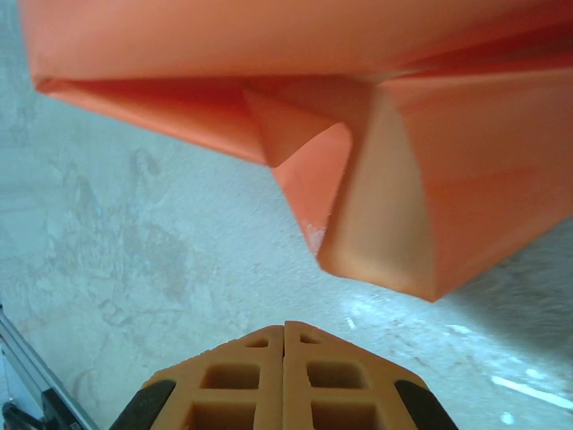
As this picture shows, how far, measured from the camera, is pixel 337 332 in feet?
0.43

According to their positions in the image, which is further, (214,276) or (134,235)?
(134,235)

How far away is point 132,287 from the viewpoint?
0.23m

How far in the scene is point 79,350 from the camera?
0.32 m

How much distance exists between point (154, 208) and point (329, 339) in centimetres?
14.7

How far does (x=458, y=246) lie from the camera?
0.09 meters

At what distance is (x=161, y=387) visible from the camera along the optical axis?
6.2 centimetres

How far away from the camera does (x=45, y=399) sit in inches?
15.59

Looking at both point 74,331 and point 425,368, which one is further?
point 74,331

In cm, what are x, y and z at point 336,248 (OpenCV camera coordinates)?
(1.7, 1.2, 11.7)

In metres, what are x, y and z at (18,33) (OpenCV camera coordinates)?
(-0.215, -0.145, 0.284)

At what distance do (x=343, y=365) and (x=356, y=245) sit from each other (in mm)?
46

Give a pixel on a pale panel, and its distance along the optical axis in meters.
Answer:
(385,215), 0.102 meters

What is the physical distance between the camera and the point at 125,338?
250 millimetres

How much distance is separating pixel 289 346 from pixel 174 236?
12.9 centimetres

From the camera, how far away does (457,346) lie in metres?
0.10

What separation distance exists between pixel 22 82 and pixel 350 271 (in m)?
0.33

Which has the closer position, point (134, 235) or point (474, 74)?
point (474, 74)
